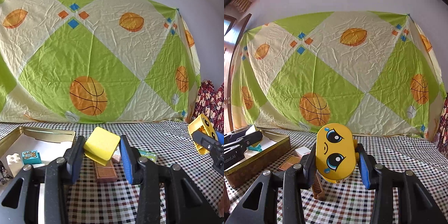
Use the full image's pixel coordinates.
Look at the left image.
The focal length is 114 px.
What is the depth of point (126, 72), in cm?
45.3
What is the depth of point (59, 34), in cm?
35.3
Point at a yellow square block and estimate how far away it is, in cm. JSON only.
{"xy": [102, 146], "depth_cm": 10.4}
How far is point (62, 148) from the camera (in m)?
0.294
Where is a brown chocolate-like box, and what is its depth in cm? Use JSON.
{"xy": [106, 173], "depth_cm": 20.2}
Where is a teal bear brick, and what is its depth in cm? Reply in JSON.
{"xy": [31, 157], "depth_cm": 18.9}
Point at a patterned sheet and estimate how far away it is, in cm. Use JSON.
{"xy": [87, 66], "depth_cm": 41.1}
